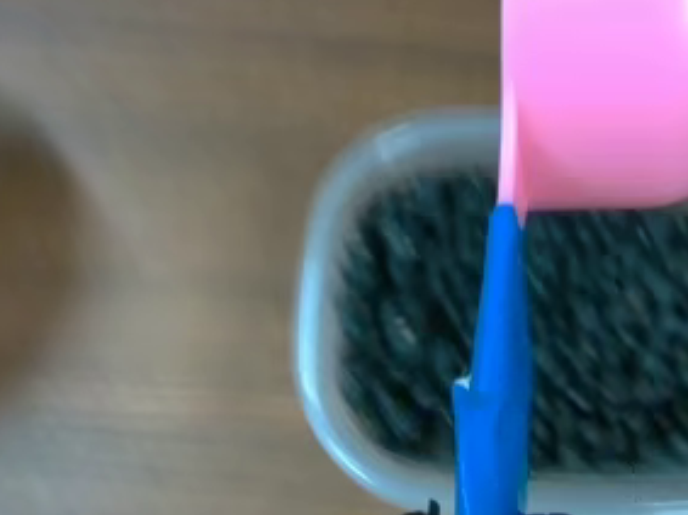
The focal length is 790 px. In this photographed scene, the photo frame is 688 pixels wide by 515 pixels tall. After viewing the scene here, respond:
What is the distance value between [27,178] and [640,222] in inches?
9.24

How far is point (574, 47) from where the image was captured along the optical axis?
0.327 ft

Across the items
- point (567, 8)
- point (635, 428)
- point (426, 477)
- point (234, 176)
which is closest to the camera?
point (567, 8)

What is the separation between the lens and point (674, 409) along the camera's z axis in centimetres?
24.4

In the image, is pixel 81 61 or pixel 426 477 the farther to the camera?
pixel 81 61

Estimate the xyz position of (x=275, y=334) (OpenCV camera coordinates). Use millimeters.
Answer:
(-24, 29, 305)

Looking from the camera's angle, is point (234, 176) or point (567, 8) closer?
point (567, 8)

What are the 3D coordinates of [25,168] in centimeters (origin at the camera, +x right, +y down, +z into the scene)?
(-12.1, -3.5, 33.4)

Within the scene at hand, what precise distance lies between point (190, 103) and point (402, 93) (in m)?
0.085

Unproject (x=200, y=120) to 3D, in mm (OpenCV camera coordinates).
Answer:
(-55, -55, 330)

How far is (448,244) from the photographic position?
0.798 feet

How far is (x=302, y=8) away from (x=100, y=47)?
83 millimetres

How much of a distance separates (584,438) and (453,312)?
0.058 meters

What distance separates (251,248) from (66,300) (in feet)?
0.231

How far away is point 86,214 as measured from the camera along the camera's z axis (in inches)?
12.85

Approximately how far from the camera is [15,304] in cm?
32.1

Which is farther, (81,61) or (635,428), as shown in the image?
(81,61)

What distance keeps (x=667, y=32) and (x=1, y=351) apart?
28.3 centimetres

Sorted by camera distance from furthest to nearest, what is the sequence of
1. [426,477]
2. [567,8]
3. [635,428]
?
[635,428] > [426,477] > [567,8]

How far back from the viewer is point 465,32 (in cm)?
32.5

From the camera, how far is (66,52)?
1.131 feet

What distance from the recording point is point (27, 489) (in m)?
0.303

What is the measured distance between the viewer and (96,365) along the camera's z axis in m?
0.311
